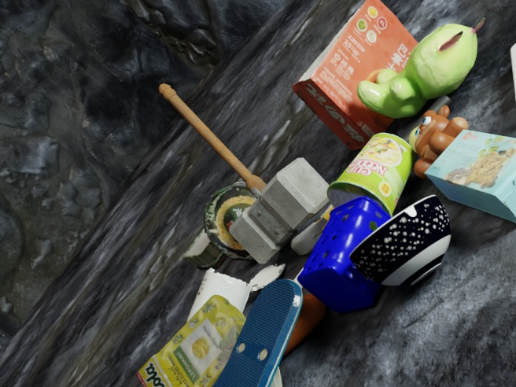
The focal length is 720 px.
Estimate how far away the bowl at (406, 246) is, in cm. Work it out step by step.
Edges: (363, 275), (446, 211)
Physical size across the line of sight: about 11.8 cm
Size in the image = sqrt((446 - 363)^2 + (275 - 211)^2) = 105 px
Distance = focal length * physical size / size in the image = 720 * 11.8 / 105 = 80.9 cm
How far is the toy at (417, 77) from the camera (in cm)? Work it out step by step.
Edges: (363, 104), (485, 19)
Physical size across the line of sight: about 23.2 cm
Size in the image = sqrt((485 - 363)^2 + (104 - 19)^2) = 149 px
Distance = focal length * physical size / size in the image = 720 * 23.2 / 149 = 112.1 cm
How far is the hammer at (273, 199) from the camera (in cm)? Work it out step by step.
Edges: (161, 84), (228, 253)
Physical size across the line of sight: about 28.9 cm
Size in the image = sqrt((228 - 161)^2 + (253 - 84)^2) = 182 px
Distance = focal length * physical size / size in the image = 720 * 28.9 / 182 = 114.3 cm
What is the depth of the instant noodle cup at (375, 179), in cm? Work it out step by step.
Edges: (331, 204), (408, 144)
Physical size across the line of sight: about 13.4 cm
Size in the image = sqrt((408 - 331)^2 + (204 - 144)^2) = 98 px
Distance = focal length * physical size / size in the image = 720 * 13.4 / 98 = 98.4 cm
